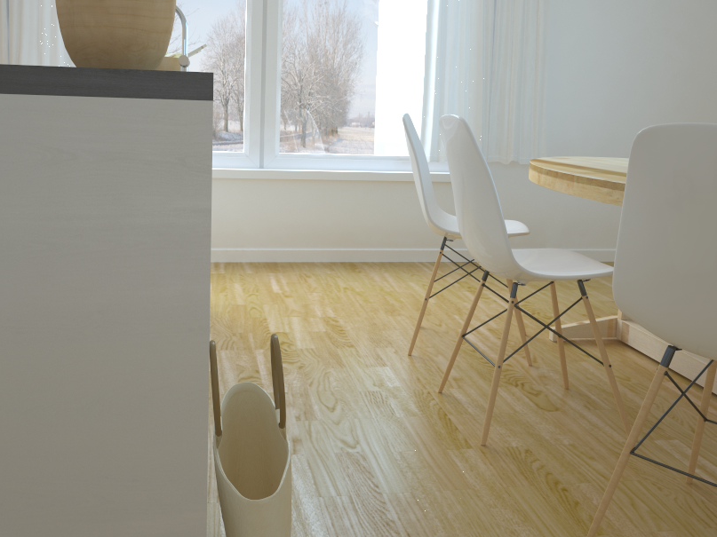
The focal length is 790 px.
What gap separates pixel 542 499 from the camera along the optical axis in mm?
1938

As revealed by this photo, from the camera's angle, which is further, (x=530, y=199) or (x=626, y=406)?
(x=530, y=199)

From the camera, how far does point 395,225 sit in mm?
4742

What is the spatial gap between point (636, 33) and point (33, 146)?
4.50 metres

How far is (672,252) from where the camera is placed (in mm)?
1518

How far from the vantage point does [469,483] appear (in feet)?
6.56

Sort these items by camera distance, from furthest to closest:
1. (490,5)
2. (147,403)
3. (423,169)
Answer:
(490,5)
(423,169)
(147,403)

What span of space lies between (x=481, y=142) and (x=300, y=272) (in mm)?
1311

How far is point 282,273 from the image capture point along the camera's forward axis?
4.32m

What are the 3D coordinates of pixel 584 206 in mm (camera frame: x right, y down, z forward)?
(1415, -392, 4951)

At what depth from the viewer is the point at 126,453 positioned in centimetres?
117

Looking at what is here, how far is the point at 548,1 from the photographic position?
15.0 ft

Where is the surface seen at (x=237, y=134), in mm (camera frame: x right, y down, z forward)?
(-708, -785, 4543)

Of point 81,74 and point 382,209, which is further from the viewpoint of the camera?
point 382,209

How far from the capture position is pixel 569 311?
3727 mm

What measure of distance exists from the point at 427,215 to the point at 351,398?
75 cm

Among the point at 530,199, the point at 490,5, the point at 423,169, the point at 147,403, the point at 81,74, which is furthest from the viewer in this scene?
the point at 530,199

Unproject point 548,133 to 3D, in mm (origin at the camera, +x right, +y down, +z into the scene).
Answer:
(1170, -831, 4810)

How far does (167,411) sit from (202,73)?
494mm

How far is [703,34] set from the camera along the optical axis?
16.0 ft

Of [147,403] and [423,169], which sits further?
[423,169]

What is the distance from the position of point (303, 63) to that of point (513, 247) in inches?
67.5

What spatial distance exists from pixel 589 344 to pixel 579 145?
2014 mm
